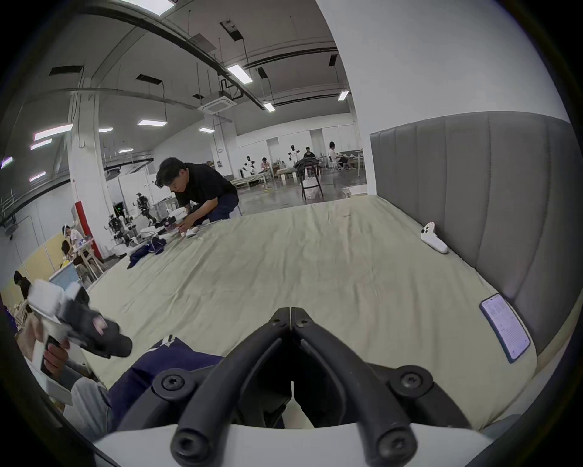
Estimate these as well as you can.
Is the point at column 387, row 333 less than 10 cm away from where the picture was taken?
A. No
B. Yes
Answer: A
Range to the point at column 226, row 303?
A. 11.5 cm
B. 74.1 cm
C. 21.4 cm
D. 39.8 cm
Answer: D
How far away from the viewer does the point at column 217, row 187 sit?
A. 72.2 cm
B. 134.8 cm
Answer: B
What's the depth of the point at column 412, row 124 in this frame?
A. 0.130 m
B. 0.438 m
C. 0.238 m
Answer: B
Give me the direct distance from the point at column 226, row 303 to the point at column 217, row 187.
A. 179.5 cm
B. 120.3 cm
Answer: B
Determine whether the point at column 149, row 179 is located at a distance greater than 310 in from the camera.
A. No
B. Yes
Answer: A
